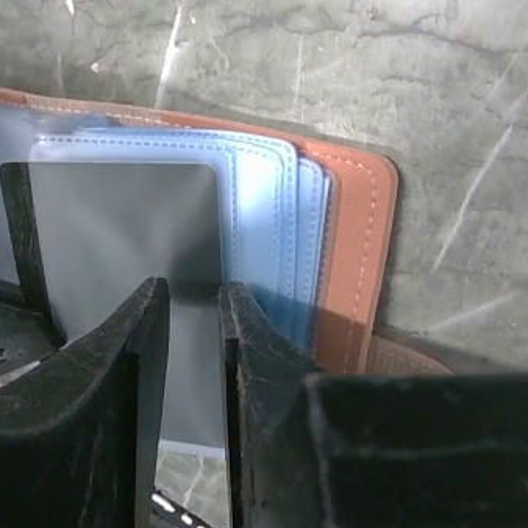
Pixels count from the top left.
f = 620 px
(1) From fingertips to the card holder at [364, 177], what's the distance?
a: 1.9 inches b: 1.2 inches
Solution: a
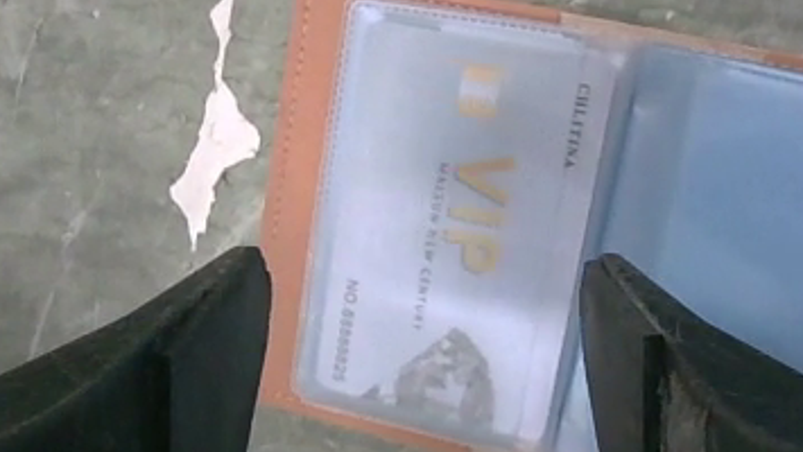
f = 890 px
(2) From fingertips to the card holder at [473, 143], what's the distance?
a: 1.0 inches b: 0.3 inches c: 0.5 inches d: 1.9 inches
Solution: d
